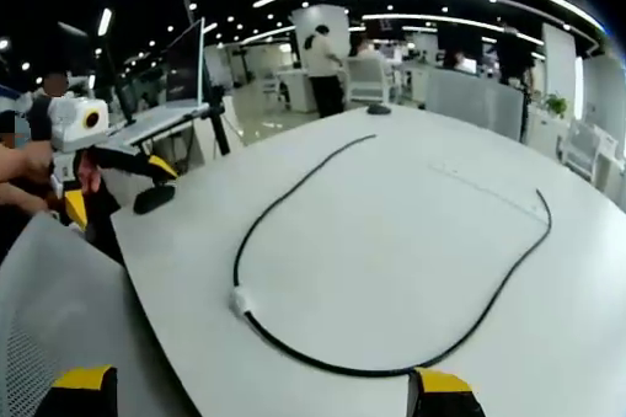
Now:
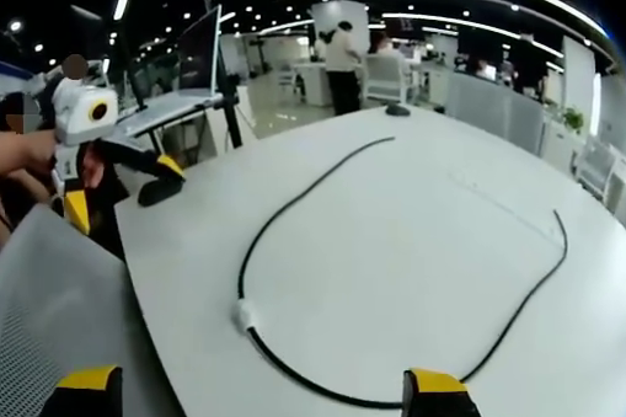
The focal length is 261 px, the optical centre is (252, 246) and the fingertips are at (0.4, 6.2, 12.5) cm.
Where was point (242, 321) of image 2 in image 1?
[238, 306]
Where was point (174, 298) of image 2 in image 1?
[173, 293]
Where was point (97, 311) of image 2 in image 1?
[101, 315]
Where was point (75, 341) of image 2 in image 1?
[82, 339]
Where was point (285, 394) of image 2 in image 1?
[283, 370]
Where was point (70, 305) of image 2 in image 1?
[74, 311]
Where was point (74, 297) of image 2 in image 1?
[77, 302]
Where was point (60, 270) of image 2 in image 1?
[63, 276]
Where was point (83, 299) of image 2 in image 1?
[86, 304]
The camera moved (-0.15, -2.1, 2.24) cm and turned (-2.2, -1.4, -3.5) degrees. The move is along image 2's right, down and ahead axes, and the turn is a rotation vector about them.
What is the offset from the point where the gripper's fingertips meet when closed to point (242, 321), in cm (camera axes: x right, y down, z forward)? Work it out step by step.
Match in image 1: (238, 306)
Lens distortion: small
Corrected for the turn = (238, 306) rotated by (2.2, 1.4, 3.5) degrees = (241, 295)
Disparity in y = 295 - 321 = -26 px
Pixels from centre = 295 - 246 = 49 px
Depth = (focal length * move down - pixels from centre * move ahead) / disparity = (261 * (-2.1) - 49 * 2.24) / (-26) = (-548.1 - 109.76) / (-26) = -657.86 / (-26) = 25.3 cm
Right of the camera = (x - centre x) * depth / focal length = (242 - 252) * 25.3 / 261 = -1.0 cm
Down from the camera = (y - centre y) * depth / focal length = (321 - 246) * 25.3 / 261 = 7.3 cm
Offset = (right, down, depth) - fingertips = (-1.0, 7.3, 25.3) - (0.4, 6.2, 12.5) = (-1.4, 1.1, 12.8) cm
If I closed now, would that point be between the fingertips? no
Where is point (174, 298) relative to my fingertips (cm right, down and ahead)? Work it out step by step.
Match in image 1: (173, 293)
Lens distortion: small
Corrected for the turn = (173, 293) rotated by (2.2, 1.4, 3.5) degrees = (178, 278)
Disparity in y = 278 - 298 = -20 px
Pixels from centre = 278 - 246 = 32 px
Depth = (focal length * move down - pixels from centre * move ahead) / disparity = (261 * (-2.1) - 32 * 2.24) / (-20) = (-548.1 - 71.68) / (-20) = -619.78 / (-20) = 31.0 cm
Right of the camera ~ -9.8 cm
Down from the camera ~ 6.4 cm
Offset = (right, down, depth) - fingertips = (-9.8, 6.4, 31.0) - (0.4, 6.2, 12.5) = (-10.2, 0.2, 18.5) cm
If I closed now, would that point be between the fingertips? no
